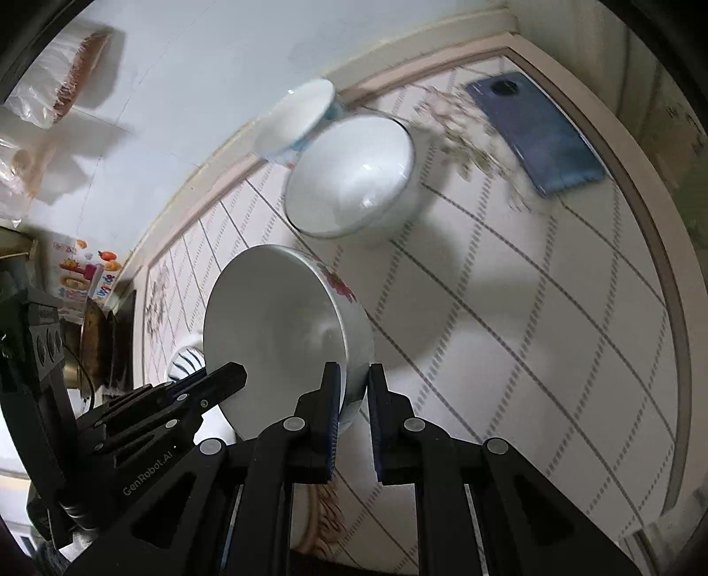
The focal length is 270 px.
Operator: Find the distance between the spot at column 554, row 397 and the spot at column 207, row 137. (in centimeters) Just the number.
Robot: 54.6
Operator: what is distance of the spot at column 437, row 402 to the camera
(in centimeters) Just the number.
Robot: 18.9
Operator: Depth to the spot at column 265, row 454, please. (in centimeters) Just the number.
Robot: 6.3
